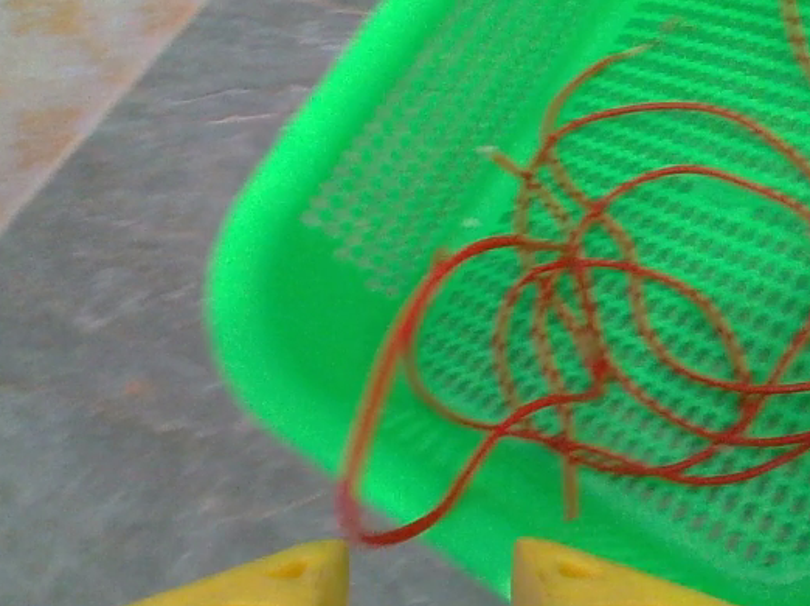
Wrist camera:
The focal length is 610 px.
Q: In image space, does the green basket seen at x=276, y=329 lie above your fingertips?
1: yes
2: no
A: 1
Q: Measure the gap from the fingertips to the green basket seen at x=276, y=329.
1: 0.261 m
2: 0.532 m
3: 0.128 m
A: 3
